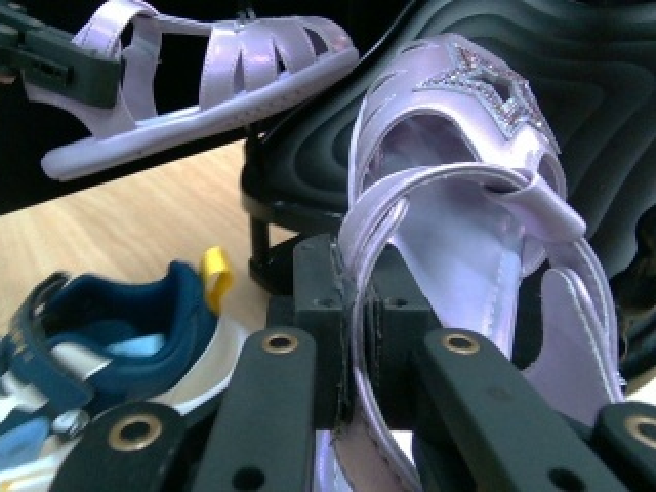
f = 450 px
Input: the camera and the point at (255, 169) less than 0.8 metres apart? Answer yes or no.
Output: yes
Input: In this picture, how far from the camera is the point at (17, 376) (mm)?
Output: Roughly 220 millimetres from the viewpoint.
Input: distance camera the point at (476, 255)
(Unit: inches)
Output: I'd say 5.9 inches.
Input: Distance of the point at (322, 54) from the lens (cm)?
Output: It's roughly 21.1 centimetres from the lens.
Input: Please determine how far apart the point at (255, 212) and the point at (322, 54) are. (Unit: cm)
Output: Straight line: 12.3 centimetres.
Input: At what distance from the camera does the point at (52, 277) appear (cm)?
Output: It's roughly 24.6 centimetres from the lens.
